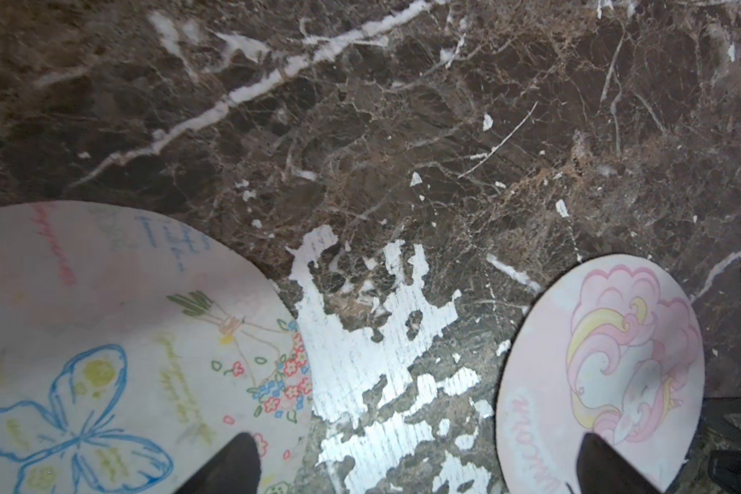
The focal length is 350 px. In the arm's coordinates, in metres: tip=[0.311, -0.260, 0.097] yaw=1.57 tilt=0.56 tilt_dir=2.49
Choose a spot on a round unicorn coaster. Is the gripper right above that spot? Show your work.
Round unicorn coaster: pixel (604, 371)
Going straight down, the gripper lands at: (356, 352)
Offset right in the image ~ 0.163 m
Offset up in the image ~ -0.029 m
Image right, in the arm's axes = (cos(yaw), sin(yaw)) = (cos(1.57), sin(1.57)) = (0.001, 1.000)
Image up, in the arm's axes = (-sin(yaw), cos(yaw)) = (-1.000, 0.001)
Move = offset right * image right + offset up * image up = 0.163 * (0.001, 1.000) + (-0.029) * (-1.000, 0.001) = (0.029, 0.163) m
Target = tip + move = (0.311, -0.260) + (0.029, 0.163) = (0.340, -0.097) m
Distance to move = sqrt(0.029**2 + 0.163**2) = 0.166 m
Lined up (within 0.02 m)? 0.166 >= 0.02, so no
